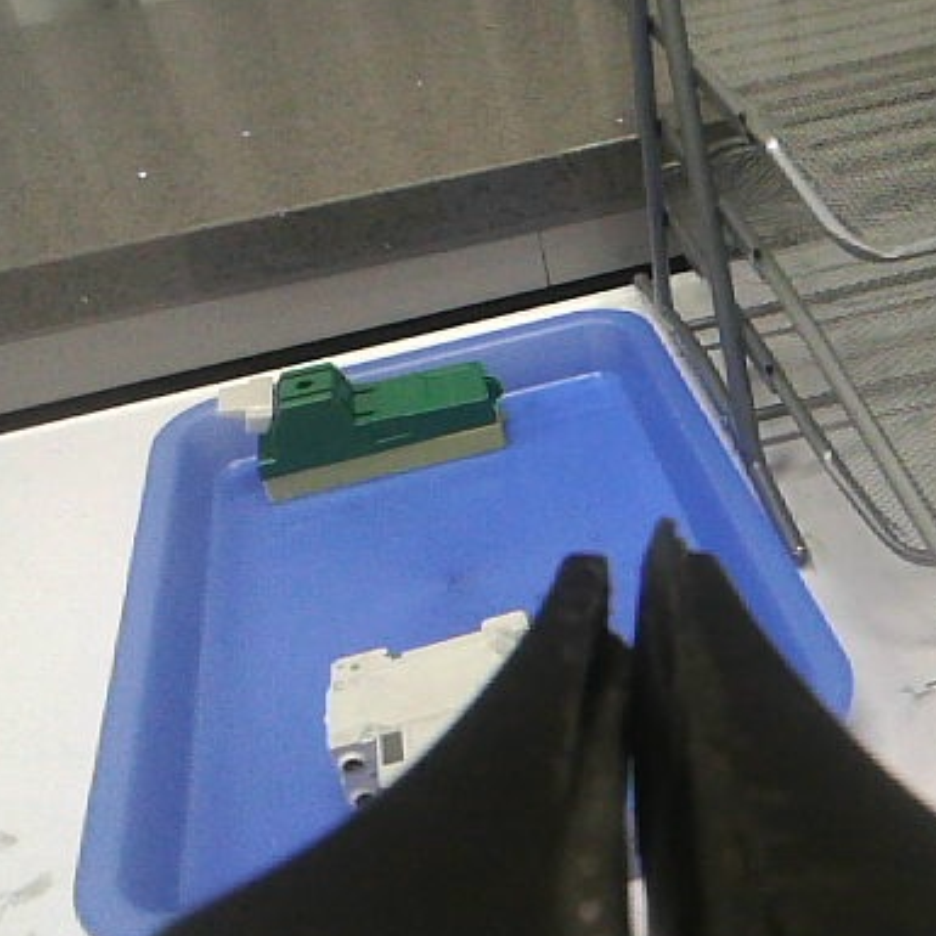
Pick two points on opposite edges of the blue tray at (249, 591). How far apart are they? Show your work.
Actual size: about 26.0 cm
Edges: (107, 698), (748, 484)
Apparent size = sqrt((748 - 107)^2 + (698 - 484)^2) = 676 px
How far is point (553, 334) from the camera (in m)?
0.635
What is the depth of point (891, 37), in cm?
58.6
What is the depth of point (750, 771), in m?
0.077
